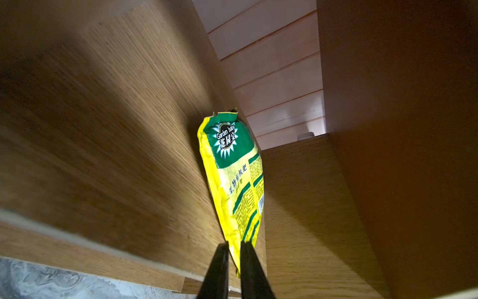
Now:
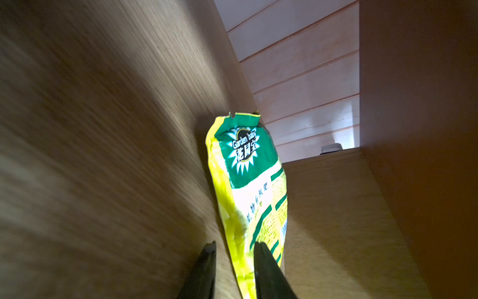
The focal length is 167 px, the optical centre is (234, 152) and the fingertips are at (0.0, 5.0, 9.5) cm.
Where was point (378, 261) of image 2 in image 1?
[336, 223]
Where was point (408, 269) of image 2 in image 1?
[356, 225]
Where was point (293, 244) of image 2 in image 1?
[272, 217]
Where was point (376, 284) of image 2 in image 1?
[333, 239]
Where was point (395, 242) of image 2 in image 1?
[349, 207]
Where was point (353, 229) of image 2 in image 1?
[319, 200]
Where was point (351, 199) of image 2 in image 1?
[318, 177]
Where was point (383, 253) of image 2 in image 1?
[339, 216]
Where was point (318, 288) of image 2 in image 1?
[291, 248]
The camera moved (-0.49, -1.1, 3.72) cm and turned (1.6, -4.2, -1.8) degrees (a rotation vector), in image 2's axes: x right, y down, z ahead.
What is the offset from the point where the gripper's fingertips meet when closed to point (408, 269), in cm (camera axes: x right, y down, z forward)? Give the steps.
Same point in image 1: (356, 225)
Lens distortion: small
Without the rotation = (356, 225) rotated by (-1.6, 4.2, 1.8) degrees = (375, 239)
Shift in x = 375 - 408 = -33 px
Pixels from centre = 375 - 234 = 141 px
Depth = (focal length × move right - pixels from centre × move ahead) / shift = (167 × (-0.49) - 141 × 3.72) / (-33) = (-81.83 - 524.52) / (-33) = -606.35 / (-33) = 18.4 cm
Right of the camera ≈ 19.3 cm
Down from the camera ≈ 12.0 cm
From the fingertips = (right, down, depth) - fingertips = (19.3, 12.0, 18.4) - (0.0, 5.0, 9.5) = (19.3, 7.0, 8.9) cm
Between the fingers? no
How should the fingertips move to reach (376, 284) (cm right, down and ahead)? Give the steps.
Same point in image 1: (333, 239)
Lens distortion: small
Without the rotation = (333, 239) rotated by (-1.6, 4.2, 1.8) degrees = (349, 253)
Shift in y = 253 - 284 = -31 px
Pixels from centre = 253 - 152 = 101 px
Depth = (focal length × move down - pixels from centre × move ahead) / shift = (167 × (-1.1) - 101 × 3.72) / (-31) = (-183.7 - 375.72) / (-31) = -559.42 / (-31) = 18.0 cm
Right of the camera ≈ 15.3 cm
Down from the camera ≈ 13.3 cm
From the fingertips = (right, down, depth) - fingertips = (15.3, 13.3, 18.0) - (0.0, 5.0, 9.5) = (15.3, 8.3, 8.5) cm
Between the fingers? no
